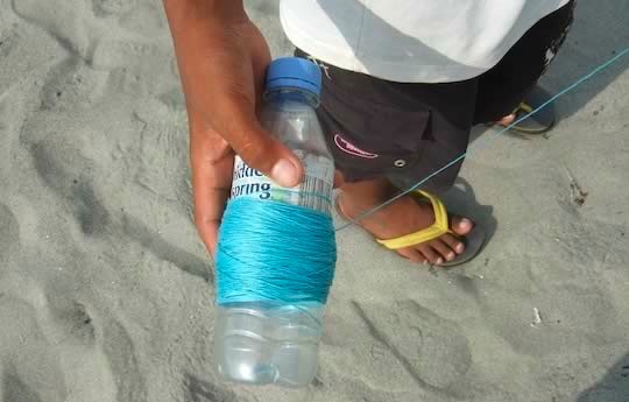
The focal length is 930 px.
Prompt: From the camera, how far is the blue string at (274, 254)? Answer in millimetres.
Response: 491mm from the camera.

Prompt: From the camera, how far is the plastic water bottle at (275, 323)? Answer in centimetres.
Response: Close to 51.4cm.

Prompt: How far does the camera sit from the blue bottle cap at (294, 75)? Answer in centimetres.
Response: Roughly 50.5cm.

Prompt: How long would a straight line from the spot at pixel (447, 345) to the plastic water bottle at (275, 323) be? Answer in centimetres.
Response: About 22.1cm, straight-line.

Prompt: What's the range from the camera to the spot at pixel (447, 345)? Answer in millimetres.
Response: Looks like 694mm.

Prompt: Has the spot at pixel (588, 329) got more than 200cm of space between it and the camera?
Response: No.

